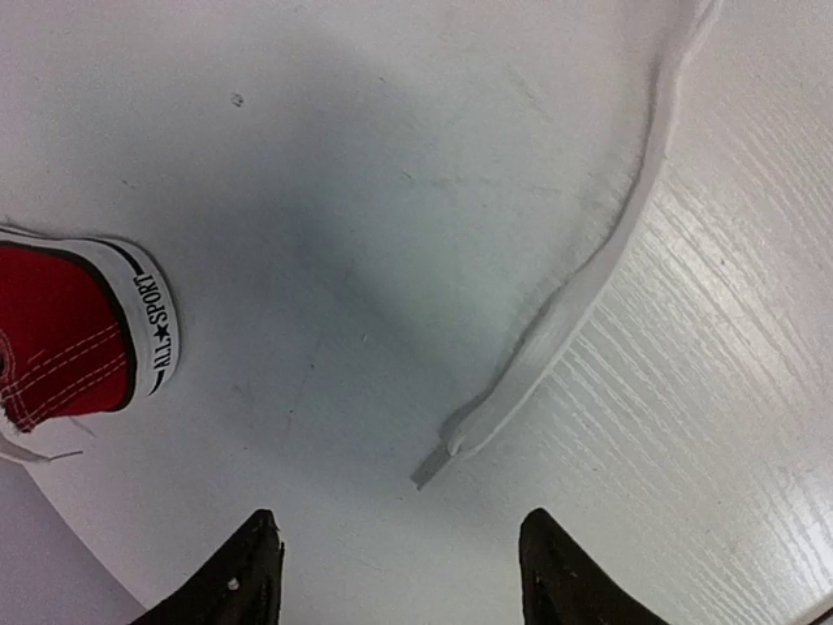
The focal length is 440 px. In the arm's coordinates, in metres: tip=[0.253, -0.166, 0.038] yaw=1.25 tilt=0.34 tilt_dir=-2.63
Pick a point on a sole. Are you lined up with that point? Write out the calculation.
Sole: at (137, 283)
Where the gripper would land: (442, 441)
Gap right in the picture ≈ -0.102 m
Gap up in the picture ≈ 0.050 m
Picture right, in the arm's axes = (cos(yaw), sin(yaw)) = (cos(1.25), sin(1.25)) = (0.315, 0.949)
Picture up, in the arm's axes = (-sin(yaw), cos(yaw)) = (-0.949, 0.315)
Move = gap right × picture right + gap up × picture up = -0.102 × (0.315, 0.949) + 0.050 × (-0.949, 0.315) = (-0.080, -0.081) m
Goal = tip + move = (0.253, -0.166) + (-0.080, -0.081) = (0.173, -0.247) m
Distance to move = √((-0.080)² + (-0.081)²) = 0.114 m
Lined up (within 0.02 m)? 0.114 ≥ 0.02, so no
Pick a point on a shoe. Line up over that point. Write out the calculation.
Shoe: at (87, 315)
Where the gripper would land: (442, 441)
Gap right in the picture ≈ -0.105 m
Gap up in the picture ≈ 0.043 m
Picture right, in the arm's axes = (cos(yaw), sin(yaw)) = (cos(1.25), sin(1.25)) = (0.315, 0.949)
Picture up, in the arm's axes = (-sin(yaw), cos(yaw)) = (-0.949, 0.315)
Move = gap right × picture right + gap up × picture up = -0.105 × (0.315, 0.949) + 0.043 × (-0.949, 0.315) = (-0.074, -0.086) m
Goal = tip + move = (0.253, -0.166) + (-0.074, -0.086) = (0.179, -0.252) m
Distance to move = √((-0.074)² + (-0.086)²) = 0.113 m
Lined up to begin with (within 0.02 m)? 0.113 ≥ 0.02, so no
